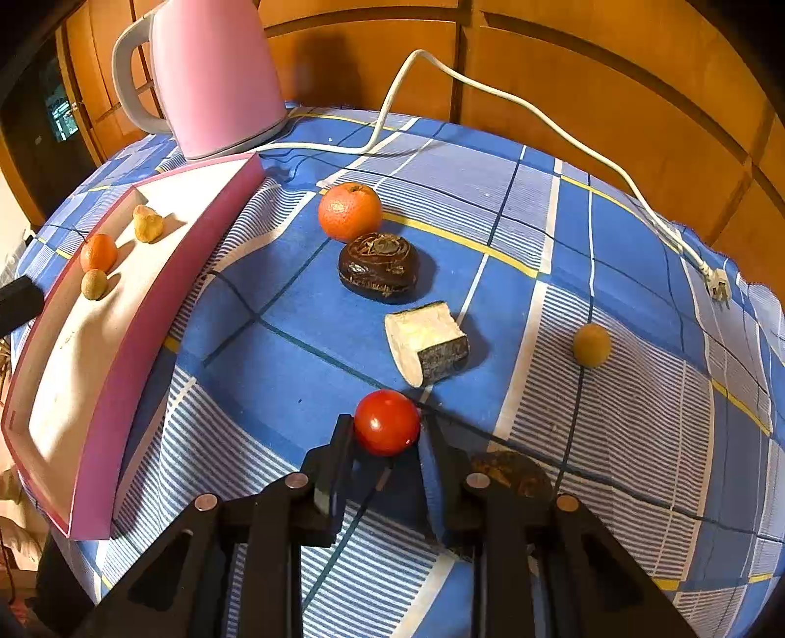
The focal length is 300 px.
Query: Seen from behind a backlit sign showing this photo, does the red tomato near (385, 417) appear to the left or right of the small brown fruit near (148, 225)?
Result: left
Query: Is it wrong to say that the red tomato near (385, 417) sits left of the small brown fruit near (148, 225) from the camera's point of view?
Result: yes
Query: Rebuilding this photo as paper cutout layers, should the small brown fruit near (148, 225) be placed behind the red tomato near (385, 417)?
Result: yes
